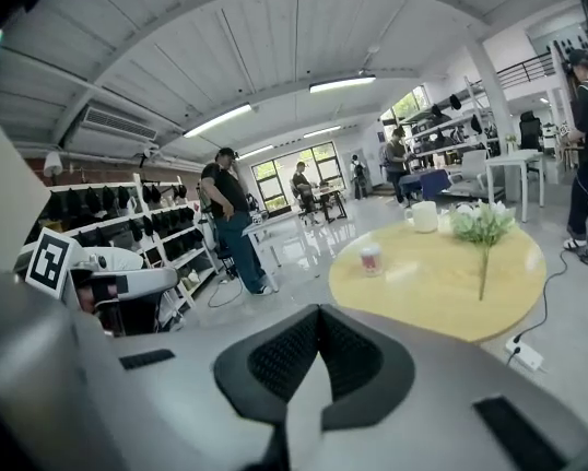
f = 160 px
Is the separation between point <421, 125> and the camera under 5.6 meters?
yep
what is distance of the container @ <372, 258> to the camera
0.35 meters
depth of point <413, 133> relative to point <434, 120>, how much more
0.68 meters
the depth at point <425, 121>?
2.13 meters
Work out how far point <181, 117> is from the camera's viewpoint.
2.25 meters
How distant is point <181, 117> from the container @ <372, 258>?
3.54 meters
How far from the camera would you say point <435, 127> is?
1.89 meters
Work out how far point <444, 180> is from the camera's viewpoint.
2.07 meters
